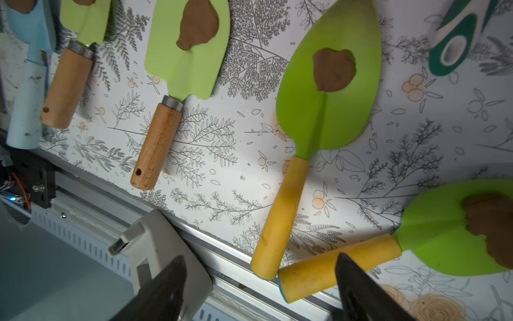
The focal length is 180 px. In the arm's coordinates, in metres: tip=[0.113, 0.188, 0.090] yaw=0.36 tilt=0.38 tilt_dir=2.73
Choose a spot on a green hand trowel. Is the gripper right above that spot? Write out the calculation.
Green hand trowel: at (323, 119)
Spot straight below the gripper: (277, 218)
Gap right in the image: about 0.031 m
Gap up in the image: about 0.071 m
Image right, in the arm's axes = (cos(yaw), sin(yaw)) = (cos(0.36), sin(0.36)) = (0.936, 0.352)
Image up, in the arm's axes = (-sin(yaw), cos(yaw)) = (-0.352, 0.936)
Move = gap right * image right + gap up * image up = 0.031 * (0.936, 0.352) + 0.071 * (-0.352, 0.936) = (0.004, 0.077) m
Goal = tip + move = (0.113, 0.188) + (0.004, 0.077) = (0.117, 0.265) m
Distance to move = sqrt(0.004^2 + 0.077^2) = 0.077 m
Lined up (within 0.02 m)? 0.077 >= 0.02, so no
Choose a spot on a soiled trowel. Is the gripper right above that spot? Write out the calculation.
Soiled trowel: at (189, 69)
Spot straight below the gripper: (277, 218)
Gap right in the image: about -0.090 m
Gap up in the image: about 0.113 m
Image right, in the arm's axes = (cos(yaw), sin(yaw)) = (cos(0.36), sin(0.36)) = (0.936, 0.352)
Image up, in the arm's axes = (-sin(yaw), cos(yaw)) = (-0.352, 0.936)
Move = gap right * image right + gap up * image up = -0.090 * (0.936, 0.352) + 0.113 * (-0.352, 0.936) = (-0.124, 0.074) m
Goal = tip + move = (0.113, 0.188) + (-0.124, 0.074) = (-0.011, 0.262) m
Distance to move = sqrt((-0.124)^2 + 0.074^2) = 0.144 m
Lined up (within 0.02 m)? 0.144 >= 0.02, so no
